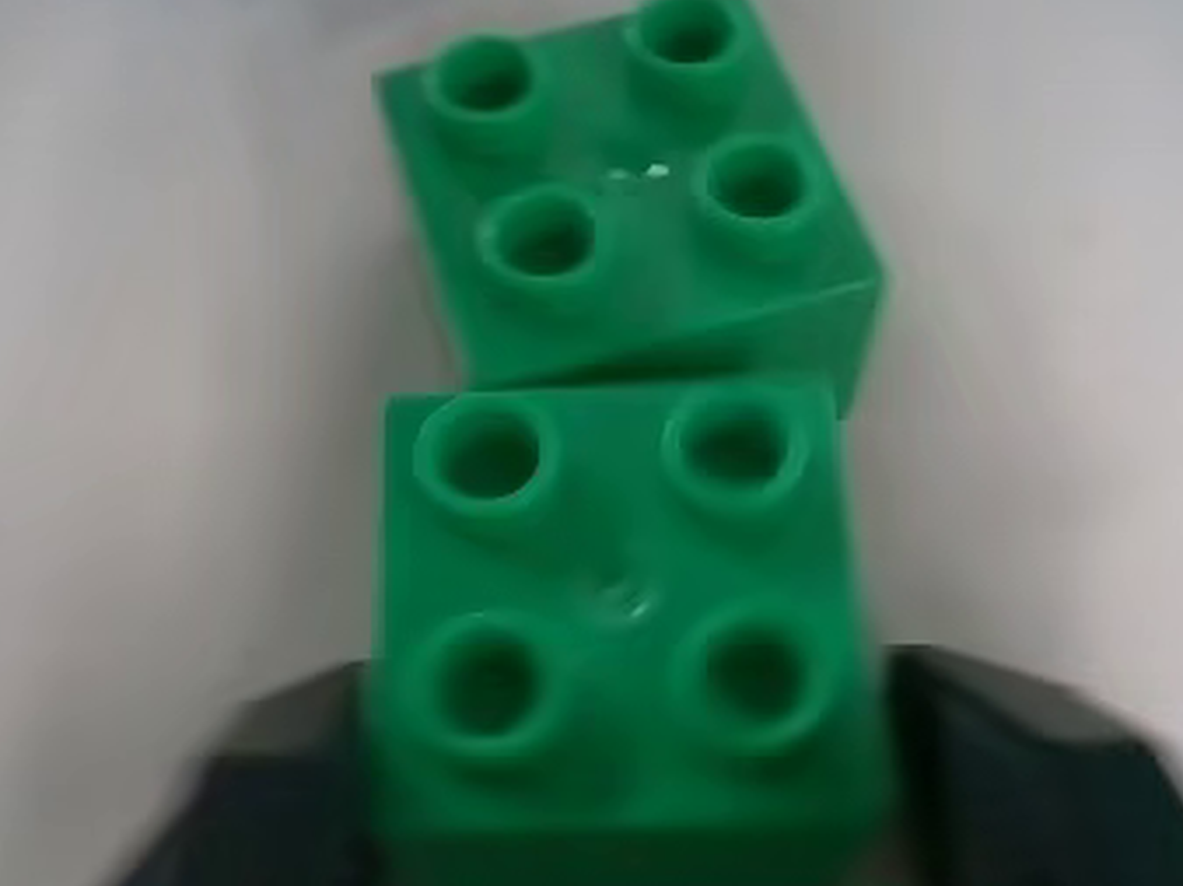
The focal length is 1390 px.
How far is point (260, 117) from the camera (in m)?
0.14
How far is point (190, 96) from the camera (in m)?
0.14
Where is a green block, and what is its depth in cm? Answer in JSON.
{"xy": [621, 695], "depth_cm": 8.7}
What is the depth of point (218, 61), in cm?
14.0
